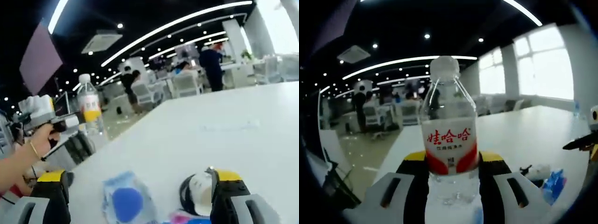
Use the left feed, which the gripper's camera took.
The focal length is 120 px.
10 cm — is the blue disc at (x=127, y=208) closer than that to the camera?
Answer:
No
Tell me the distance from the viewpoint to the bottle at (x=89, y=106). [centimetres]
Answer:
29.2 cm
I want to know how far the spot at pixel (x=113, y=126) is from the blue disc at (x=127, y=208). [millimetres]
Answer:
3880 mm
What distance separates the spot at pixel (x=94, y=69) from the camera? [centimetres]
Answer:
476.7 cm
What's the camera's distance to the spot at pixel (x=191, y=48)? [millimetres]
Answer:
2895 mm
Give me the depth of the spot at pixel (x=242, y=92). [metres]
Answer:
0.689 m
